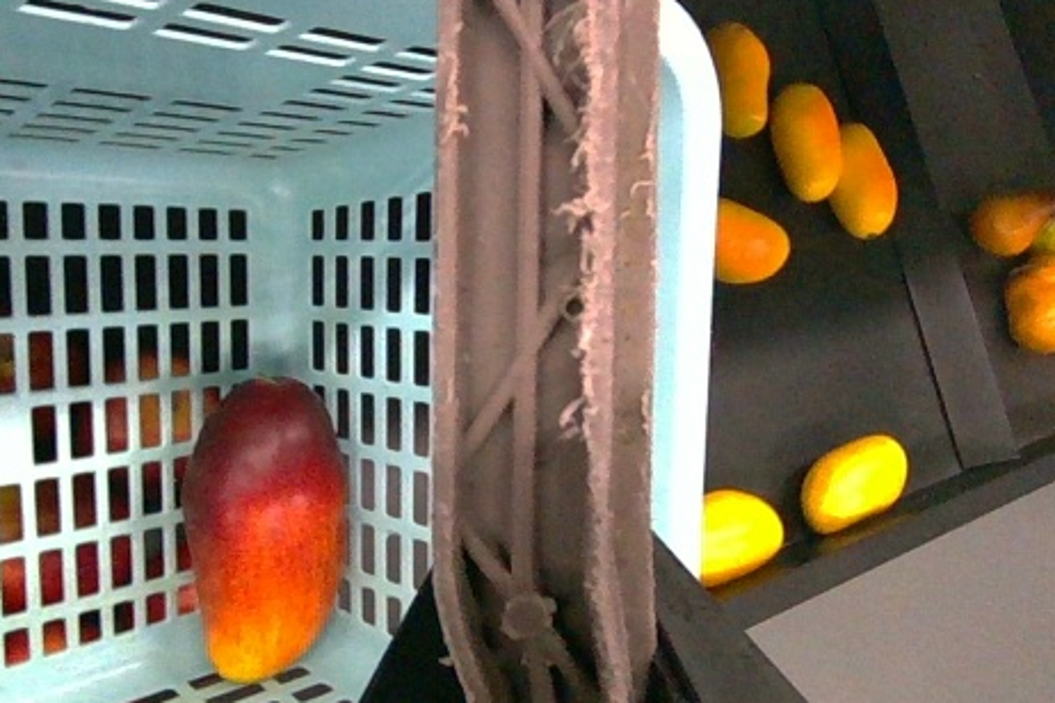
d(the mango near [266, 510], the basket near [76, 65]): 163 millimetres
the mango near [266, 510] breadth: 58 millimetres
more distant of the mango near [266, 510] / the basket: the mango
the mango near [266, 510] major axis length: 110 millimetres
